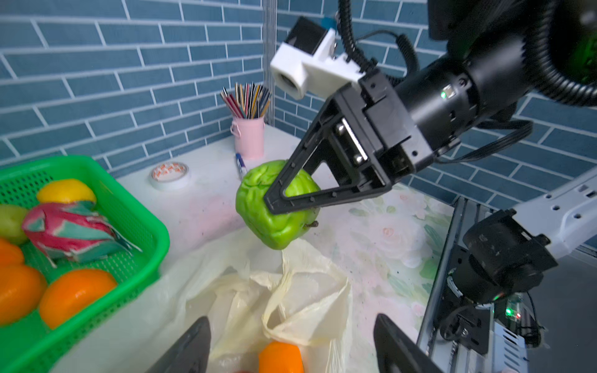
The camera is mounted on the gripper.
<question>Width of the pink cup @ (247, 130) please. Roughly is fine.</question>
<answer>Somewhere near 8 cm.</answer>
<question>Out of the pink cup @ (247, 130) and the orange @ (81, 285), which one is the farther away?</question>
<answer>The more distant is the pink cup.</answer>
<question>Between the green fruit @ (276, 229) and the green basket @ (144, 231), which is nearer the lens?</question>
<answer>It looks like the green fruit is nearer.</answer>
